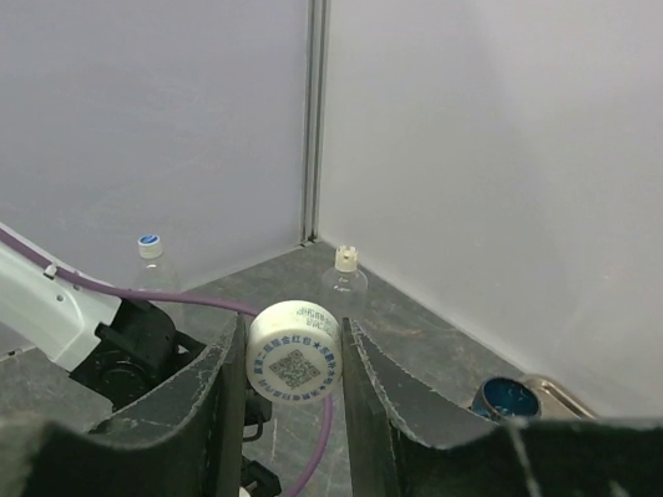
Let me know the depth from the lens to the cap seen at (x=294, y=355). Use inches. 5.3
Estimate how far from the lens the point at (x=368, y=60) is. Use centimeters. 88.9
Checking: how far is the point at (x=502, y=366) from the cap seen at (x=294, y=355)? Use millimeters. 735
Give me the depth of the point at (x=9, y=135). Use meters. 0.678
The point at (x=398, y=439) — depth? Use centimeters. 6.4
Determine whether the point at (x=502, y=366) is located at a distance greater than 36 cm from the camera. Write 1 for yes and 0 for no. 1
